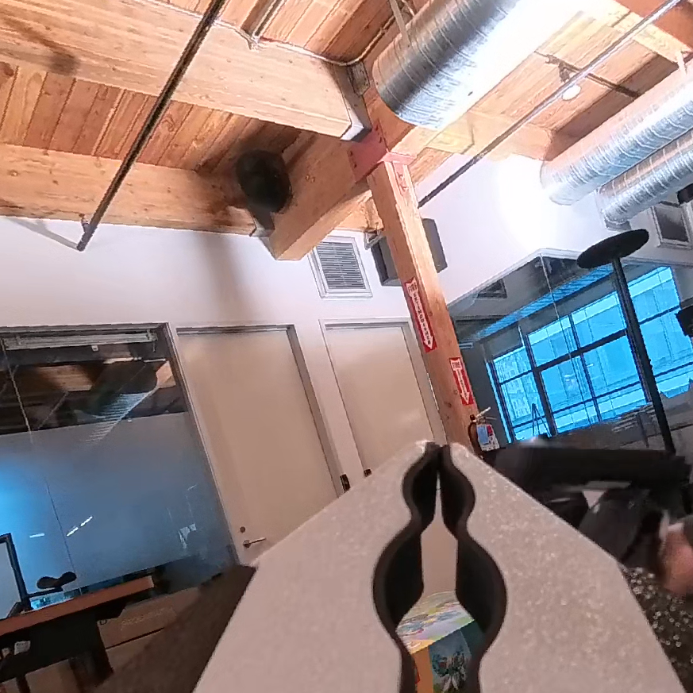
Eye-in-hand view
What's the depth of the point at (456, 44) in this frame?
Answer: 3.04 m
How much is the distance from the point at (135, 425) to the point at (47, 433)?
Answer: 0.49 m
Pick the farther one: the point at (506, 97) or the point at (47, 433).
Answer: The point at (506, 97)
Estimate depth: the point at (560, 666).
Answer: 0.07 m
Please tell me the depth of the point at (135, 425) as seen from the camera.
Answer: 4.21 m
The point at (315, 371) and the point at (626, 514): distance?
Answer: 4.73 m
How far would I have to move to get from the point at (560, 666) to the point at (506, 97) in a straight line?
Answer: 5.45 m
